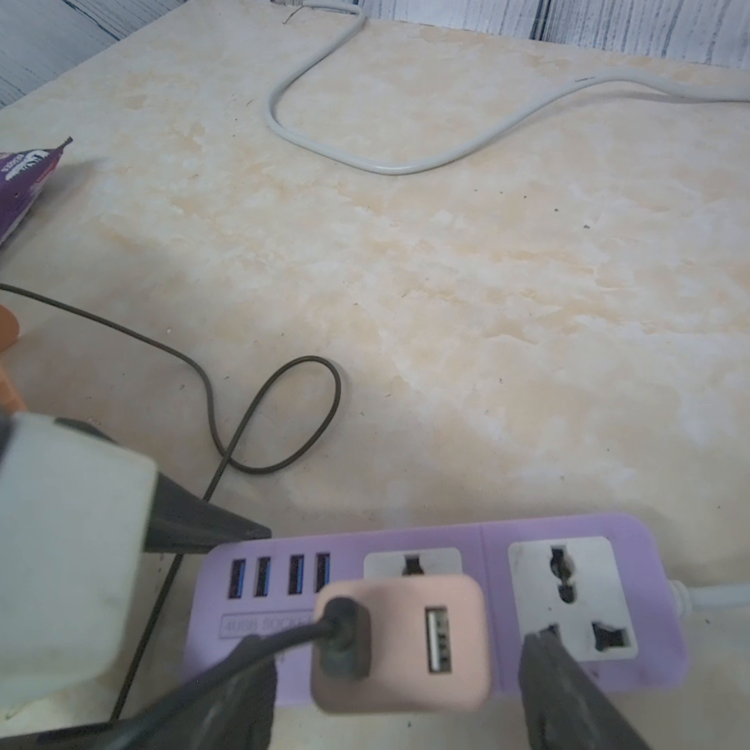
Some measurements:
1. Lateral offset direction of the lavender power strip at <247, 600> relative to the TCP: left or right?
left
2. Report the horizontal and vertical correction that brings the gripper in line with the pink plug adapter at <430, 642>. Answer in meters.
0.007 m right, then 0.001 m down
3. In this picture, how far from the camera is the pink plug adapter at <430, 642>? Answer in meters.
0.095 m
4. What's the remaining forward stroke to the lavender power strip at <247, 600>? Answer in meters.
0.032 m
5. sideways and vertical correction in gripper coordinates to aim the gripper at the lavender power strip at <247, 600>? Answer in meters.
0.050 m left, then 0.031 m down
